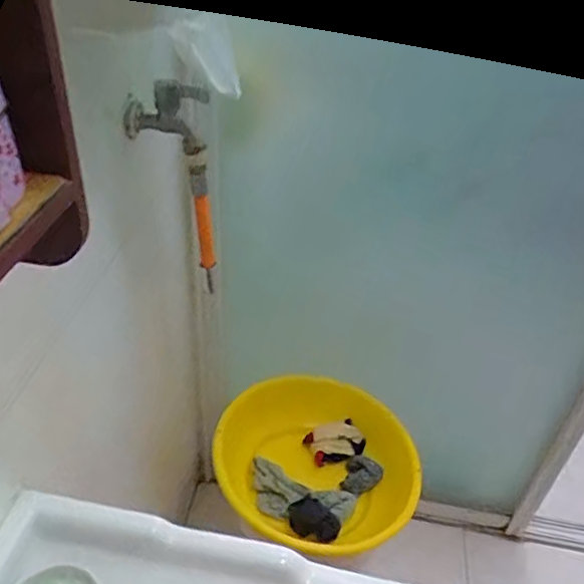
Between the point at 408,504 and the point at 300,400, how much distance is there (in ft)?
0.879

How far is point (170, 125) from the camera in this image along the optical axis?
26.60 inches

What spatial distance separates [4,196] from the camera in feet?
0.879

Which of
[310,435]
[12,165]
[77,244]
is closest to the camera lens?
[12,165]

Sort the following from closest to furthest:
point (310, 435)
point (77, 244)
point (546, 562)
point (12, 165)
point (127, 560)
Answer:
1. point (12, 165)
2. point (77, 244)
3. point (127, 560)
4. point (310, 435)
5. point (546, 562)

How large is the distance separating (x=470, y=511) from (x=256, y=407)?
2.141 ft

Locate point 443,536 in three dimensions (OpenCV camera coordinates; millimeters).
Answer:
(359, 581, 1362)

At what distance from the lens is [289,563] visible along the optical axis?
1.718 feet

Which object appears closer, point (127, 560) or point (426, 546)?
point (127, 560)

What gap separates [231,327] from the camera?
3.564ft

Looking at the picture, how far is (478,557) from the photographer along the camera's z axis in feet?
4.411

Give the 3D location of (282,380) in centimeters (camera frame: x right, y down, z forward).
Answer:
(-1.8, 16.9, 109.2)

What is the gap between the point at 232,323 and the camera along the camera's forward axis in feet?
3.537

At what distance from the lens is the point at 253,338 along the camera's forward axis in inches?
42.66

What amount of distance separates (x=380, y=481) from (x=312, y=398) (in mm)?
195

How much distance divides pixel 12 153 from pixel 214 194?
0.644 metres

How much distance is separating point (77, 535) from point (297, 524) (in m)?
0.507

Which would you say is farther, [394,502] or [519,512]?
[519,512]

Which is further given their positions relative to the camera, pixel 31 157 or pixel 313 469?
pixel 313 469

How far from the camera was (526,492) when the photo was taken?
1345 mm

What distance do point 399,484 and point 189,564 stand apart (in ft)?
1.926

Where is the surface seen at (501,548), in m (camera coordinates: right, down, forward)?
(0.494, 0.605, 1.351)

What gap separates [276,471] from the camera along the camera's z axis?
1.036 metres
